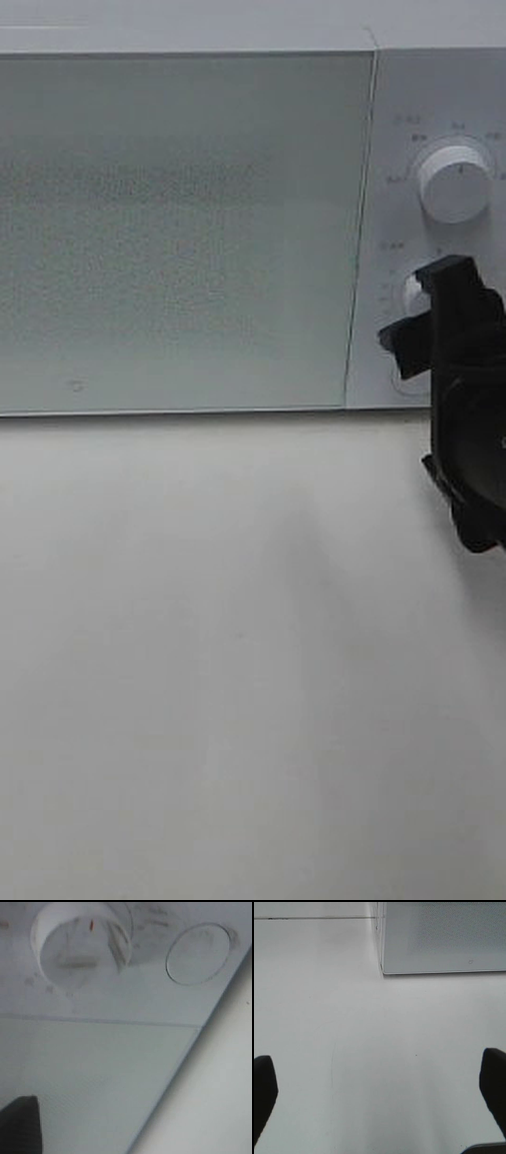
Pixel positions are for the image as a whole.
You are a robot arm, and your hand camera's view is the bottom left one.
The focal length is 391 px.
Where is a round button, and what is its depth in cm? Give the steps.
Location: (198, 953)
Edge pixels: (186, 985), (210, 922)
Apparent span = sqrt((210 - 186)**2 + (985 - 922)**2) = 67 px
Real span ~ 3.5 cm
Distance = focal length * real span / apparent span = 391 * 3.5 / 67 = 20.4 cm
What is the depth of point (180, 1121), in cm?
27.5
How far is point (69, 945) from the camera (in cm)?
14.5
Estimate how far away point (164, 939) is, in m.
0.18
